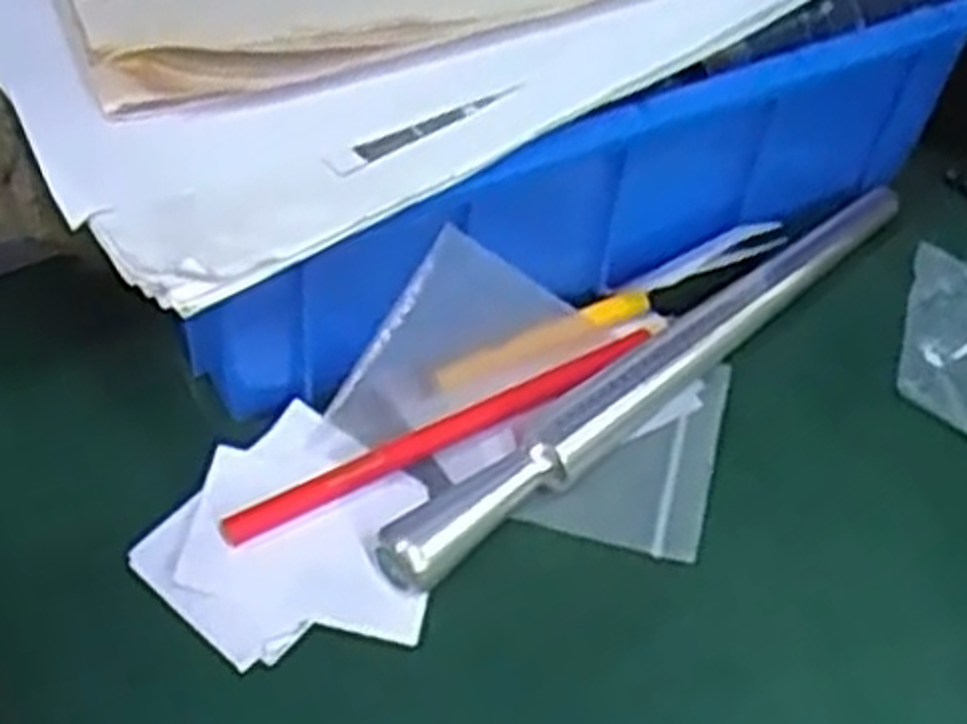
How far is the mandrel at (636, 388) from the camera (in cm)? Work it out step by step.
Edge pixels: (385, 575), (895, 194)
True size across the line of sight: about 20.4 cm
Size in the image = sqrt((895 - 385)^2 + (575 - 194)^2) = 637 px
Focal length: about 1320 px
Distance = focal length * true size / size in the image = 1320 * 20.4 / 637 = 42.3 cm
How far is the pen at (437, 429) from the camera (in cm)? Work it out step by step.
Edge pixels: (223, 535), (649, 337)
True size across the line of sight: about 14.7 cm
Size in the image = sqrt((649 - 223)^2 + (535 - 337)^2) = 470 px
Distance = focal length * true size / size in the image = 1320 * 14.7 / 470 = 41.3 cm
